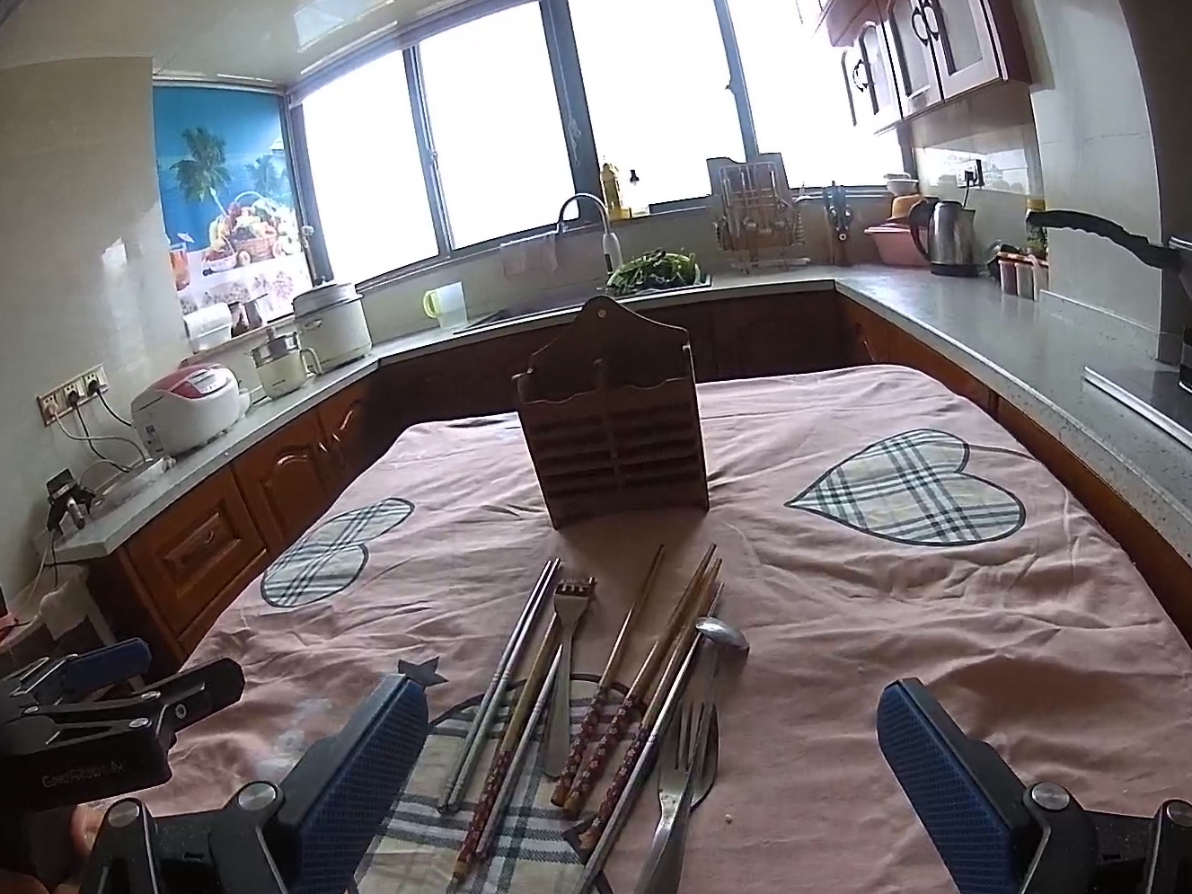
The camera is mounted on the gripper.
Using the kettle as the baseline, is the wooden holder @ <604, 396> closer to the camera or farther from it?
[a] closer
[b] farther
a
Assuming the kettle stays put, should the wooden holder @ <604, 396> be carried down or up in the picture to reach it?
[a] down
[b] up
b
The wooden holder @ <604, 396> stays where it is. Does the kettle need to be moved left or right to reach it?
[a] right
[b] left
b
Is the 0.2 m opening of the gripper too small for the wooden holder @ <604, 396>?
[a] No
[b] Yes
a
